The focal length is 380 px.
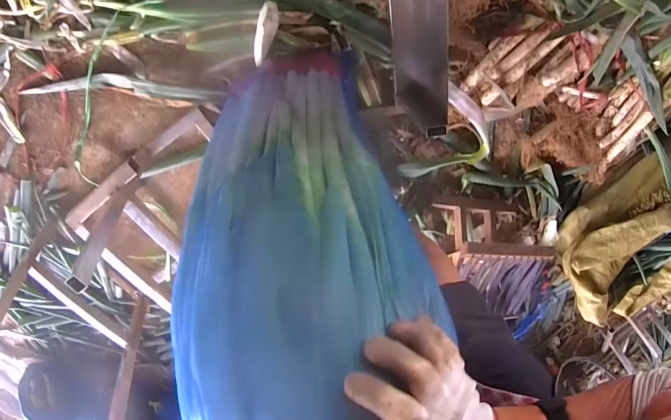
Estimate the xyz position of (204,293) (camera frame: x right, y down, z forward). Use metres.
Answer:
(-0.117, 0.076, 0.325)

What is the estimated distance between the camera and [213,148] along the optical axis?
516mm

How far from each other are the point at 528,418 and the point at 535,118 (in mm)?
752

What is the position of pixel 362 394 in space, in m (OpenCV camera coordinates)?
(0.019, 0.122, 0.232)

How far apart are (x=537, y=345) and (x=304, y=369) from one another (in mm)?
1394

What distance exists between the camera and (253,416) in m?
0.255

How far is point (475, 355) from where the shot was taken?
1.417ft

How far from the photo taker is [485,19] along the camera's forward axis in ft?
2.223

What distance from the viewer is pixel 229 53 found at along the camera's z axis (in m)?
0.634

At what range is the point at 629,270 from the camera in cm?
80.5

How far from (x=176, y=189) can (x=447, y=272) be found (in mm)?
567

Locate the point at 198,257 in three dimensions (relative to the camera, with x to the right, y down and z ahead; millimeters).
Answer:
(-135, 48, 360)

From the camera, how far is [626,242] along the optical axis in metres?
0.714

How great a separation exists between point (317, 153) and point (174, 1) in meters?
0.405

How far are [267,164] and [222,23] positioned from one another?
0.353 metres

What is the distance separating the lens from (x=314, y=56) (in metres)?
0.638

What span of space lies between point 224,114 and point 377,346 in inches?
18.24

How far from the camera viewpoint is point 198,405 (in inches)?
11.22
